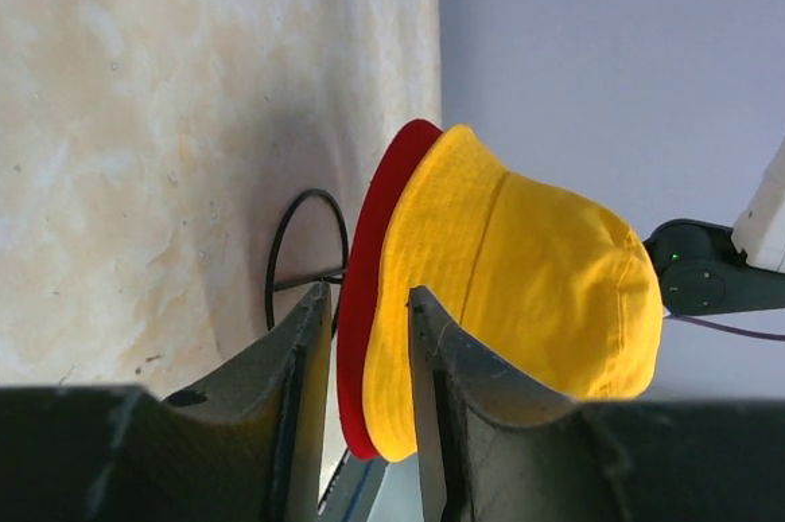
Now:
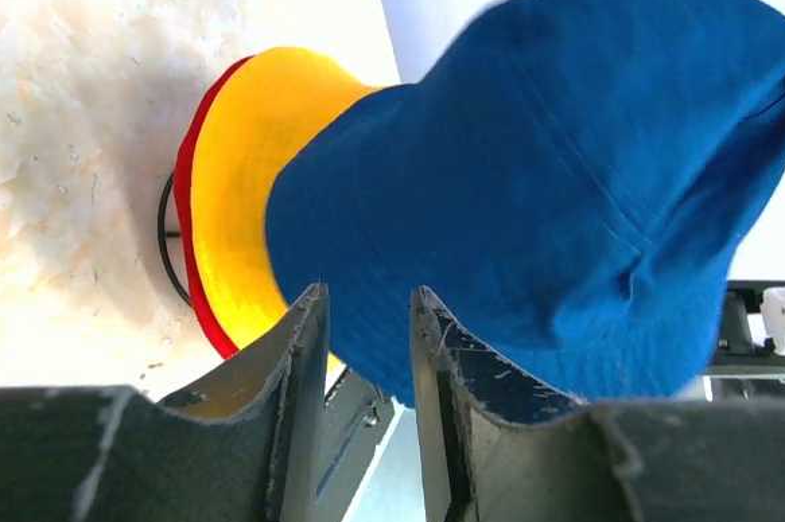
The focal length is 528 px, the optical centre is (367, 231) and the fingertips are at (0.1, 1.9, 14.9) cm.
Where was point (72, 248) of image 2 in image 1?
[203, 317]
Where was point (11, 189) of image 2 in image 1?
[164, 261]
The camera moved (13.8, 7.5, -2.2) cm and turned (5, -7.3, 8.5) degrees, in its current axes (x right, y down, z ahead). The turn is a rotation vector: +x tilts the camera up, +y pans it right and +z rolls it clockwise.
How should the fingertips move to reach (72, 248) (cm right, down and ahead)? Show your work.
Same point in image 1: (203, 317)
Lens distortion: small
Without the rotation = (203, 317) rotated by (-5, 7.3, -8.5) degrees = (289, 380)
Disparity in x = 289 - 72 = 217 px
Pixels from centre = 289 - 367 = -78 px
Depth = (focal length * move right - pixels from centre * move ahead) / disparity = (528 * 13.8 - (-78) * (-2.2)) / 217 = (7286.4 - 171.6) / 217 = 7114.8 / 217 = 32.8 cm
Right of the camera: about -18.6 cm
Down from the camera: about 1.1 cm
From the fingertips = (right, down, depth) - fingertips = (-18.6, 1.1, 32.8) - (0.1, 1.9, 14.9) = (-18.7, -0.8, 17.9) cm
Would closing now pinch that exact spot? no
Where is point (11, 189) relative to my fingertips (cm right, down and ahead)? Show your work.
Same point in image 1: (164, 261)
Lens distortion: small
Without the rotation = (164, 261) rotated by (-5, 7.3, -8.5) degrees = (246, 329)
Disparity in x = 246 - 11 = 235 px
Pixels from centre = 246 - 367 = -121 px
Depth = (focal length * move right - pixels from centre * move ahead) / disparity = (528 * 13.8 - (-121) * (-2.2)) / 235 = (7286.4 - 266.2) / 235 = 7020.2 / 235 = 29.9 cm
Right of the camera: about -20.5 cm
Down from the camera: about -2.4 cm
From the fingertips = (right, down, depth) - fingertips = (-20.5, -2.4, 29.9) - (0.1, 1.9, 14.9) = (-20.6, -4.3, 15.0) cm
Would closing now pinch that exact spot? no
